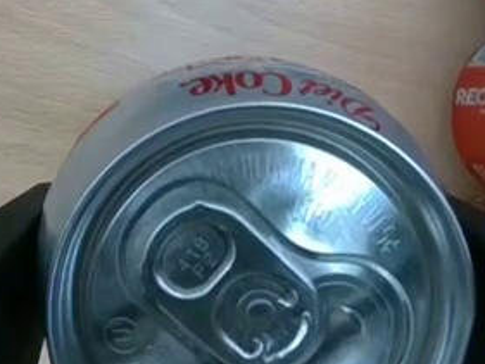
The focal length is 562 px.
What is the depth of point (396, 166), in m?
0.079
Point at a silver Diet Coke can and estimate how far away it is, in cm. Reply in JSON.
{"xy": [254, 269], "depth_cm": 7.8}
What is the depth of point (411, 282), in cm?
7.9
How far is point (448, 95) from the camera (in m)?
0.218
